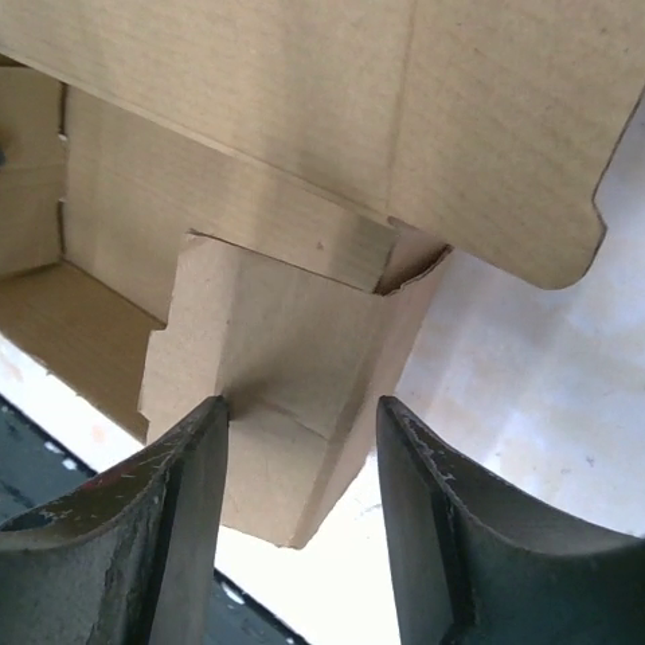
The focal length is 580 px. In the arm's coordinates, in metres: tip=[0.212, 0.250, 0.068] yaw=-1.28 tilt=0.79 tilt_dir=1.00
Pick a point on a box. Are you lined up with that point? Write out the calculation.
Box: at (437, 110)
Where the gripper would land if lowered straight down: (302, 406)
Error right in the image ≈ 0.035 m
Error up in the image ≈ 0.070 m
Image right, in the arm's axes = (cos(yaw), sin(yaw)) = (cos(-1.28), sin(-1.28)) = (0.287, -0.958)
Image up, in the arm's axes = (-sin(yaw), cos(yaw)) = (0.958, 0.287)
Move = error right × image right + error up × image up = 0.035 × (0.287, -0.958) + 0.070 × (0.958, 0.287) = (0.077, -0.013) m
Goal = tip + move = (0.212, 0.250) + (0.077, -0.013) = (0.289, 0.237) m
Distance to move = √(0.077² + (-0.013)²) = 0.078 m
Lined up (within 0.02 m)? 0.078 ≥ 0.02, so no
